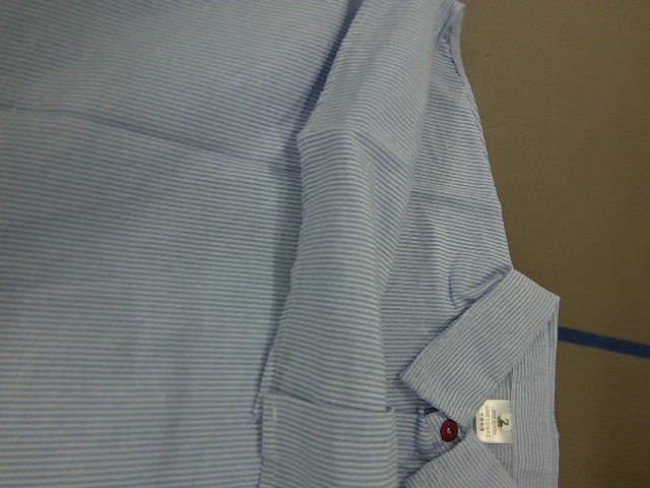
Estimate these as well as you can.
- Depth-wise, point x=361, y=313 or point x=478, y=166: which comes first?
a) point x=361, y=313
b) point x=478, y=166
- a
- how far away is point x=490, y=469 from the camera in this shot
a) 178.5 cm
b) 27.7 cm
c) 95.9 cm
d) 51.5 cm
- b
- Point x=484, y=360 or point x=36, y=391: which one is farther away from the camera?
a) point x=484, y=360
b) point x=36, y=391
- a
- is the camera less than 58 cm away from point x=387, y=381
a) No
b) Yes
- b
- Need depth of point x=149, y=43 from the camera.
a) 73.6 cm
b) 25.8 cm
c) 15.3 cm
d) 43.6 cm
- b
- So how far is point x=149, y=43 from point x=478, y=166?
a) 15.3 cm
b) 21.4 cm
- b
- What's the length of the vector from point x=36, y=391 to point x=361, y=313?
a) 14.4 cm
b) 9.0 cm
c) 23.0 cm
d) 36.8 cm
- a
